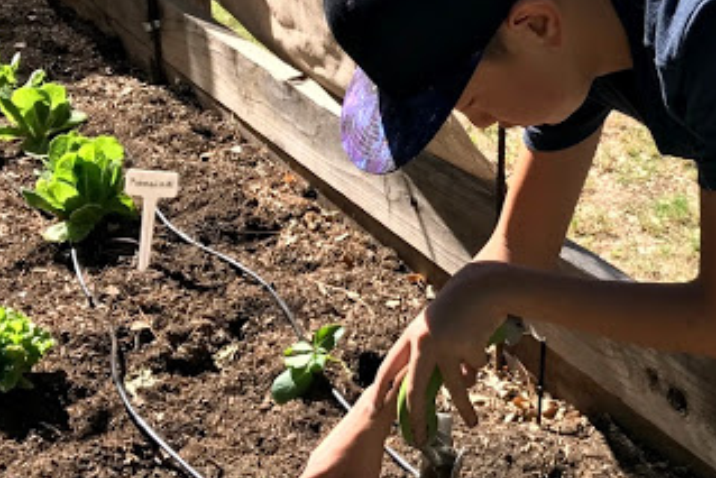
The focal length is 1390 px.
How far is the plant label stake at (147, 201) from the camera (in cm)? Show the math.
Opposite edges: (150, 169), (144, 271)
True span: about 24.6 cm
Apparent span = sqrt((150 - 144)^2 + (271 - 169)^2) = 102 px
Distance = focal length * true span / apparent span = 1390 * 24.6 / 102 = 335.2 cm
